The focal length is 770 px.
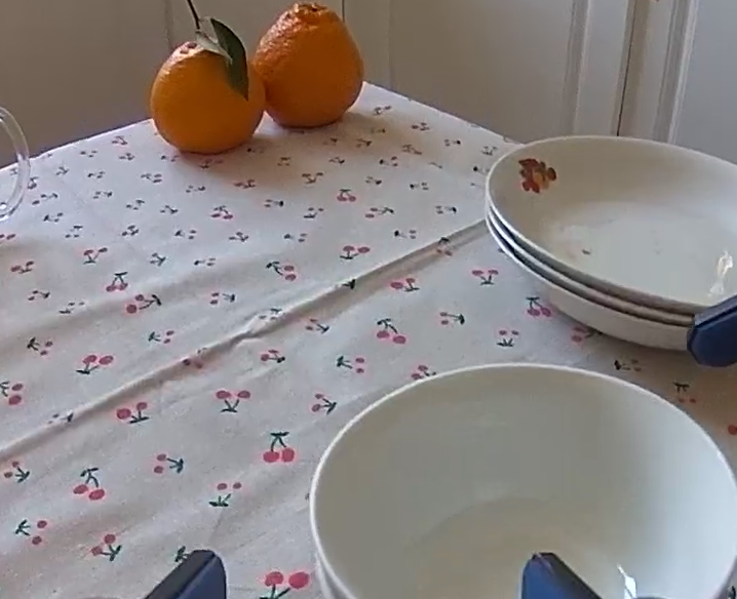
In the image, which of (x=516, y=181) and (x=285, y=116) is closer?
(x=516, y=181)

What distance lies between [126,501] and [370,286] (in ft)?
0.55

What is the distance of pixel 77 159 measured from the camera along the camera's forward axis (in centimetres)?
51.5

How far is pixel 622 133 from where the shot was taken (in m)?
1.08

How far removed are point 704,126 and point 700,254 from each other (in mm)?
671

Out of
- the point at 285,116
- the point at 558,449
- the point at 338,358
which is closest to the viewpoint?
the point at 558,449

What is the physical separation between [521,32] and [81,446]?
104.2 cm

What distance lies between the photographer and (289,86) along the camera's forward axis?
20.72 inches

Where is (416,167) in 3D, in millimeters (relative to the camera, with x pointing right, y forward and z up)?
(31, 499, 87)

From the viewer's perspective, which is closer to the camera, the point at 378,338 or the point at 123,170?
the point at 378,338

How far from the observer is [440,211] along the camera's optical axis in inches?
17.57

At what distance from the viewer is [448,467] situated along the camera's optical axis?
218 mm

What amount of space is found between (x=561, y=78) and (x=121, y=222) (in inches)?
33.93

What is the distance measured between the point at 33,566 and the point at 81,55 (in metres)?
1.08

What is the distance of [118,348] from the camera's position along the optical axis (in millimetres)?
339

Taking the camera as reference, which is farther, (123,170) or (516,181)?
(123,170)

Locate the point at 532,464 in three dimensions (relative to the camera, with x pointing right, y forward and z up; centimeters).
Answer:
(4.9, 22.1, -4.8)

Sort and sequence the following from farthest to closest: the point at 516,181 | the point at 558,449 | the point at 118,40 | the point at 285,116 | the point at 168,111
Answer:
1. the point at 118,40
2. the point at 285,116
3. the point at 168,111
4. the point at 516,181
5. the point at 558,449

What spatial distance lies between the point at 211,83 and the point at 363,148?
0.11m

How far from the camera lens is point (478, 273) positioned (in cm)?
39.2

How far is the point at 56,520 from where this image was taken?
0.834 ft

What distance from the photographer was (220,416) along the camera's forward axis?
0.987ft

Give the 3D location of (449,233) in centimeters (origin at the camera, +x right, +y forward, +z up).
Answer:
(4.5, 42.8, 3.7)
